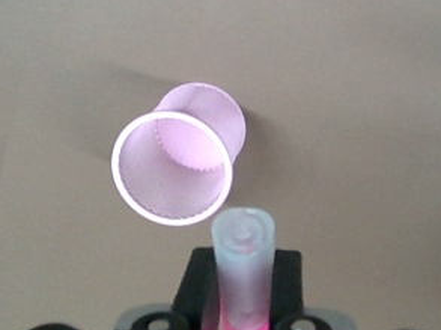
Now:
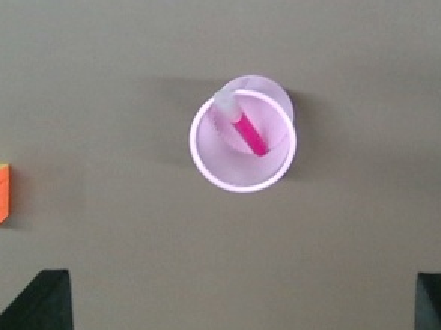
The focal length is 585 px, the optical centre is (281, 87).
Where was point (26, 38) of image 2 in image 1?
out of view
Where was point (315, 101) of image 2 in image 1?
[272, 127]
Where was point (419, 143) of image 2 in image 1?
[376, 197]
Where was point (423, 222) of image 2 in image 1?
[362, 278]
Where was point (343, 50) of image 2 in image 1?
[315, 78]
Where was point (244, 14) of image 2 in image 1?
[212, 13]
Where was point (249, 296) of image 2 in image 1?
hidden
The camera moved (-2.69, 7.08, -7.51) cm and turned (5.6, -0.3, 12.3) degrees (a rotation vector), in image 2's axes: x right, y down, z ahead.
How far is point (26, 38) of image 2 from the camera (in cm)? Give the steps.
Match in image 1: out of view, so can't triangulate
Estimated depth ≈ 58.8 cm
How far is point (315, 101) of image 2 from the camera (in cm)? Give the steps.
Match in image 1: (272, 127)
Lens distortion: small
Corrected for the turn = (272, 127) rotated by (-5.6, 0.3, -12.3) degrees = (290, 185)
Shift in y = 185 - 101 = 84 px
Pixels from centre = 185 - 87 = 98 px
Depth = (focal length * move down - pixels from centre * move ahead) / shift = (585 * 7.08 - 98 * (-7.51)) / 84 = (4141.8 - (-735.98)) / 84 = 4877.78 / 84 = 58.1 cm
